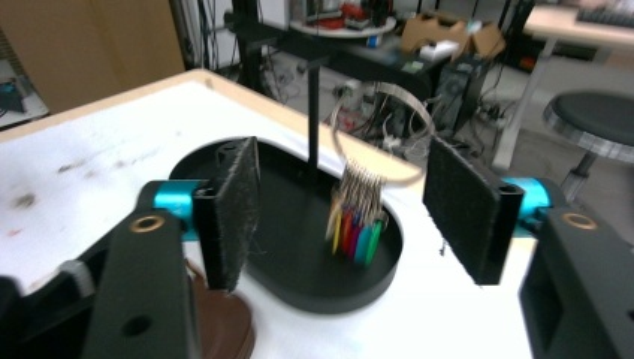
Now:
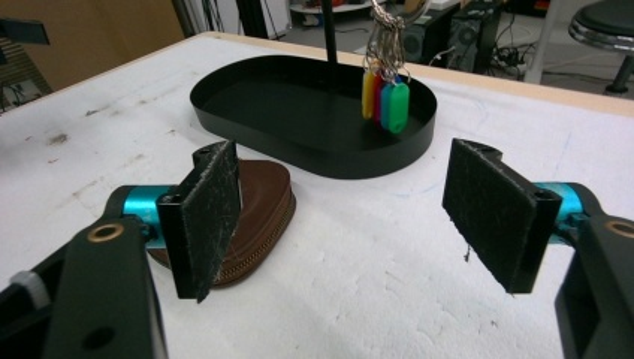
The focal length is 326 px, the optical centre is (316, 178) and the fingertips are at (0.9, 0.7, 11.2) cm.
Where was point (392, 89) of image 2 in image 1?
[361, 233]
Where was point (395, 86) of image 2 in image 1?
[364, 232]
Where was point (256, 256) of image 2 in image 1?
out of view
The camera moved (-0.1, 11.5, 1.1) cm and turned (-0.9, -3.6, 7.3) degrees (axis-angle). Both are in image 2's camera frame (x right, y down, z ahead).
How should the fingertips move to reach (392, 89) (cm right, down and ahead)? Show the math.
Same point in image 1: (361, 233)
Lens distortion: small
Corrected for the turn = (361, 233) rotated by (0.9, 3.6, -7.3) degrees = (388, 221)
Shift in y = 221 - 89 = 132 px
Pixels from centre = 221 - 178 = 43 px
Depth = (focal length * move down - pixels from centre * move ahead) / shift = (326 * 11.5 - 43 * 1.1) / 132 = (3749 - 47.3) / 132 = 3701.7 / 132 = 28.0 cm
Right of the camera ~ 6.5 cm
Down from the camera ~ -7.8 cm
From the fingertips = (right, down, depth) - fingertips = (6.5, -7.8, 28.0) - (0.9, 0.7, 11.2) = (5.6, -8.5, 16.8) cm
Between the fingers? no
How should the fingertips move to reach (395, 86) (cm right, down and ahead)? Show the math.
Same point in image 1: (364, 232)
Lens distortion: small
Corrected for the turn = (364, 232) rotated by (0.9, 3.6, -7.3) degrees = (391, 219)
Shift in y = 219 - 86 = 133 px
Pixels from centre = 219 - 178 = 41 px
Depth = (focal length * move down - pixels from centre * move ahead) / shift = (326 * 11.5 - 41 * 1.1) / 133 = (3749 - 45.1) / 133 = 3703.9 / 133 = 27.8 cm
Right of the camera ~ 6.7 cm
Down from the camera ~ -8.0 cm
From the fingertips = (right, down, depth) - fingertips = (6.7, -8.0, 27.8) - (0.9, 0.7, 11.2) = (5.8, -8.7, 16.6) cm
Between the fingers? no
